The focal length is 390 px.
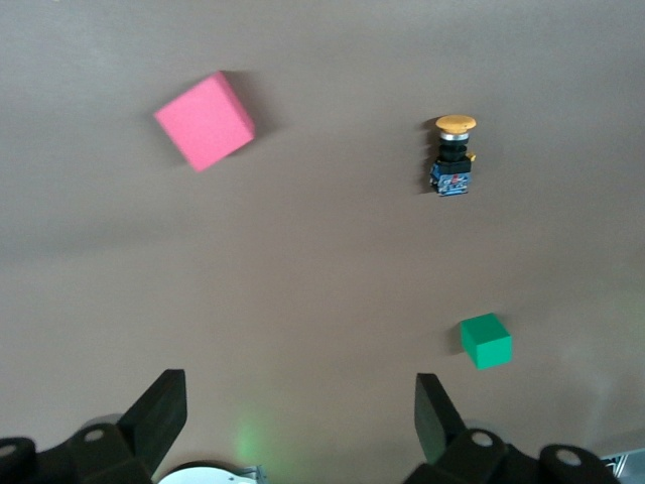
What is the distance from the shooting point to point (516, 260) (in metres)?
0.519

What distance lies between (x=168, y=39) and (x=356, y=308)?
36.7 centimetres

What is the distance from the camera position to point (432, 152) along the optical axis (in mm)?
432

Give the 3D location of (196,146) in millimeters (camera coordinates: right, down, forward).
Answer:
(-112, -86, 337)

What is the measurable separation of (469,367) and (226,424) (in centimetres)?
38.5

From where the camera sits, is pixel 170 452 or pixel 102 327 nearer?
pixel 102 327

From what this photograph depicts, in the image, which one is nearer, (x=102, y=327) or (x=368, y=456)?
(x=102, y=327)

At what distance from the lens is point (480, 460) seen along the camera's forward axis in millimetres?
96

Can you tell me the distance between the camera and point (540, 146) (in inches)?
17.56

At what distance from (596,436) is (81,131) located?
0.971m

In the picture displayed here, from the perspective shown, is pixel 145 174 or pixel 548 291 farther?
pixel 548 291

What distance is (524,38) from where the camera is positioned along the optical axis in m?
0.388

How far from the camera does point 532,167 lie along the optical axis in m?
0.457

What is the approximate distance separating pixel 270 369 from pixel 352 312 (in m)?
0.146

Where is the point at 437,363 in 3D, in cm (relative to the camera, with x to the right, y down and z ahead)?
(17.1, 17.8, 59.3)

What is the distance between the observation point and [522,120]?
428 mm

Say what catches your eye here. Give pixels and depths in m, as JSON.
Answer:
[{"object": "red cube", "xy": [204, 120], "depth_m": 0.328}, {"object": "green cube", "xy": [485, 340], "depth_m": 0.520}]

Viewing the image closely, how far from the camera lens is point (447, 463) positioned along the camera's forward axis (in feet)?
0.305
